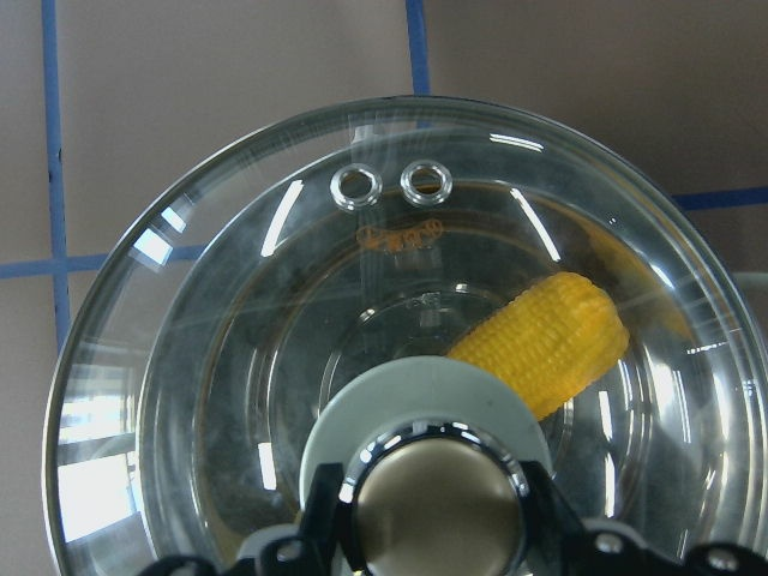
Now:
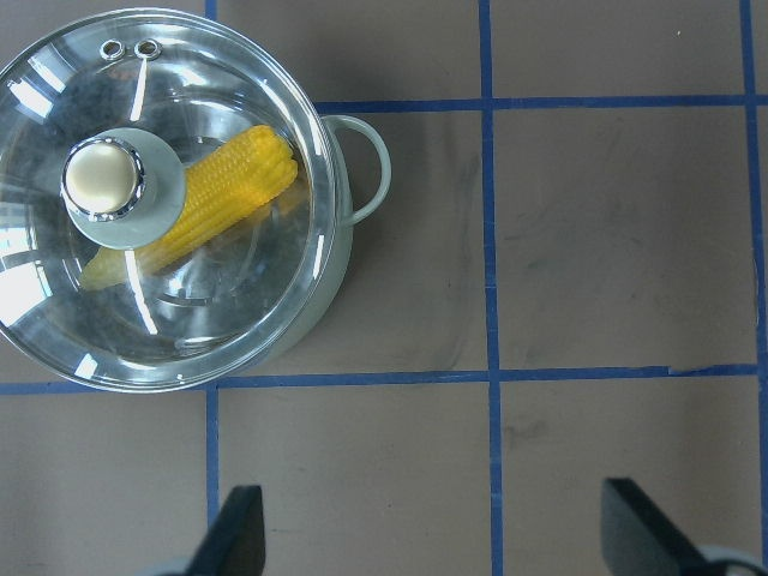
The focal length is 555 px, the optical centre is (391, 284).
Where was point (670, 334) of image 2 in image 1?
out of view
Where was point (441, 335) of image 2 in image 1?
out of view
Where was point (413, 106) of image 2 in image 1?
[723, 200]
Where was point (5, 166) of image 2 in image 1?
[205, 392]
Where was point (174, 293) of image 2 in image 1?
hidden
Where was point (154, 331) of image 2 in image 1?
out of view
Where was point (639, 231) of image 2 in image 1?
out of view
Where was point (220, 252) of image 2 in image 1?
hidden
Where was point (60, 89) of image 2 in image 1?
[278, 259]
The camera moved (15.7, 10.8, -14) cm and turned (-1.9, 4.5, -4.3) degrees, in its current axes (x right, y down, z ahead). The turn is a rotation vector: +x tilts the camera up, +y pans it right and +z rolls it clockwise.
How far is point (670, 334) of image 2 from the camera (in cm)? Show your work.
Same point in image 1: out of view, so can't triangulate
Depth ≈ 48.2 cm
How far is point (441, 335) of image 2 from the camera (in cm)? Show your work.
Same point in image 1: out of view, so can't triangulate
Depth ≈ 48.0 cm
